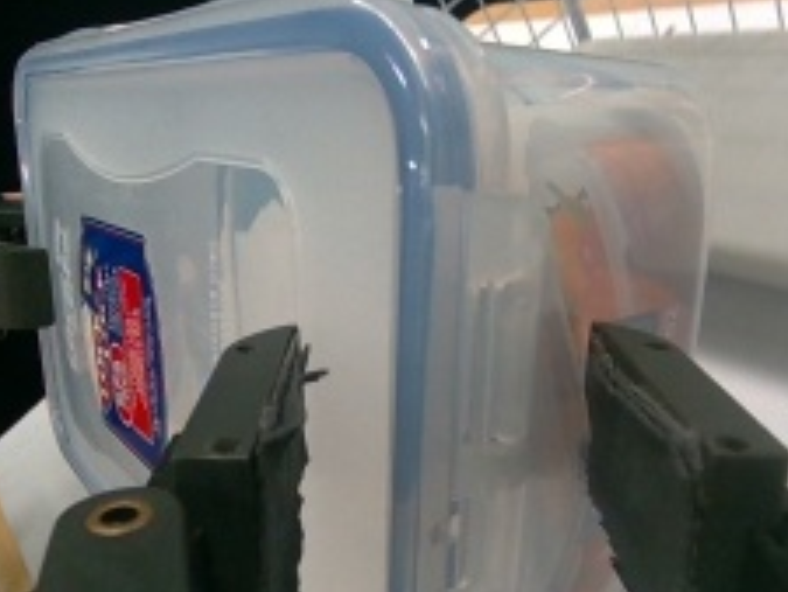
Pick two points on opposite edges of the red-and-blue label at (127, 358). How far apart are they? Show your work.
Actual span ≈ 6.6 cm
Endpoints: (111, 226), (140, 459)
Span in pixels = sqrt((140 - 111)^2 + (459 - 226)^2) = 235 px
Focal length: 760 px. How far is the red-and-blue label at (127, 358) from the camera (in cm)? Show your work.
Depth = focal length * actual span / span in pixels = 760 * 6.6 / 235 = 21.3 cm
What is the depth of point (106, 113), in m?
0.190
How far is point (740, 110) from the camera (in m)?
0.357
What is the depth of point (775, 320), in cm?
28.3
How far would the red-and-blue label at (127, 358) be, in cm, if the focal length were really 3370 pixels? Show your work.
Depth = focal length * actual span / span in pixels = 3370 * 6.6 / 235 = 94.6 cm
